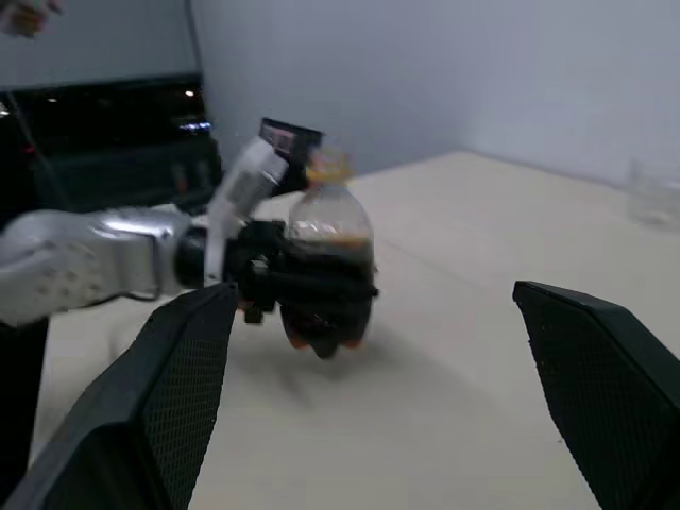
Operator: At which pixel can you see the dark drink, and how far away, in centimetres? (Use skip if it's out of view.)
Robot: 332,320, 30.2 cm
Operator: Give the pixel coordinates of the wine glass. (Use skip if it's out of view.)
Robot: skip
